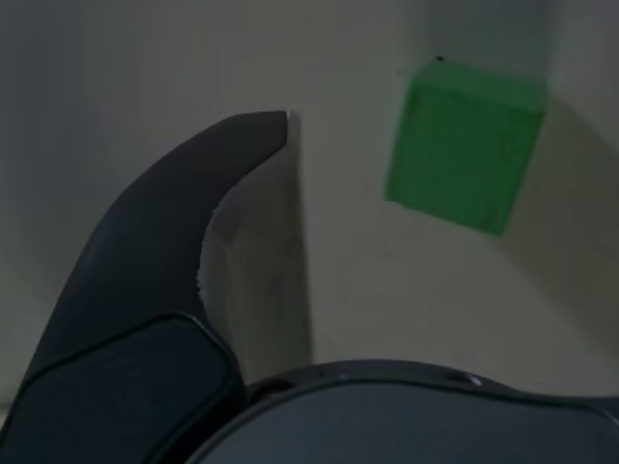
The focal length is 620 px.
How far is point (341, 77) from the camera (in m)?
0.231
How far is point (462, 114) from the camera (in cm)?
17.3
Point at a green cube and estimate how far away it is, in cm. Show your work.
Position in the image: (470, 121)
Opposite edges: (400, 123), (526, 162)
Size in the image = sqrt((526 - 400)**2 + (162 - 123)**2) = 132 px
Real size ~ 3.7 cm
Distance = focal length * real size / size in the image = 620 * 3.7 / 132 = 17.4 cm
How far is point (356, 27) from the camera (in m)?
0.222
